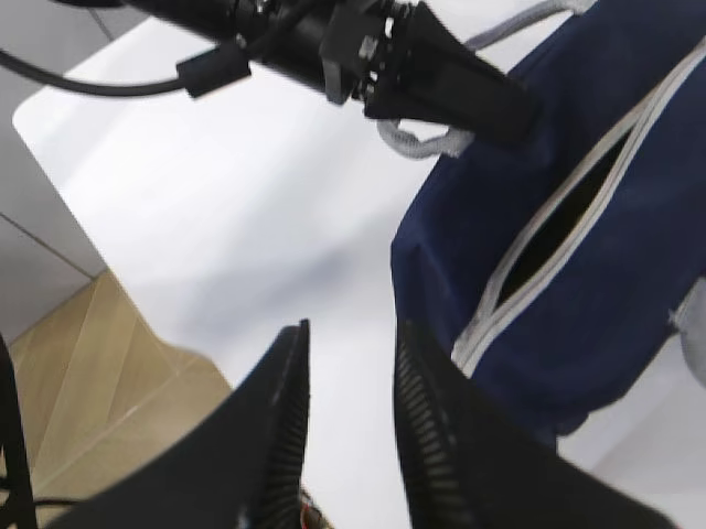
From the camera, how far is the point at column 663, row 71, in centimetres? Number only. 24.0
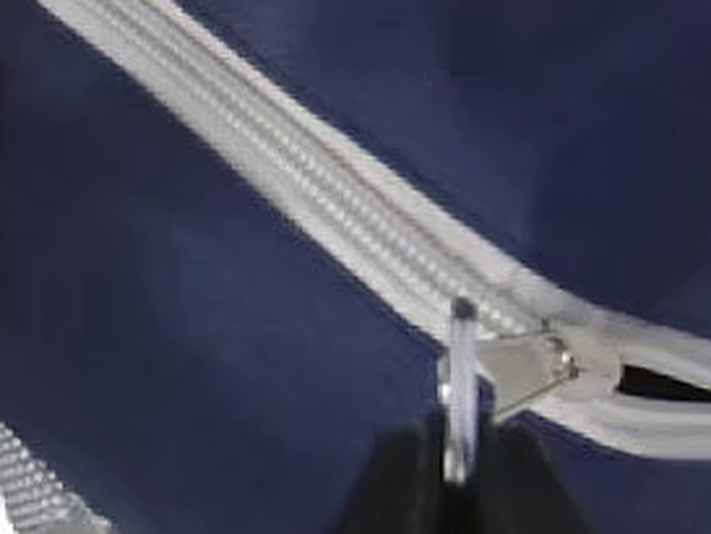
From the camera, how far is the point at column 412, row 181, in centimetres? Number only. 16.0
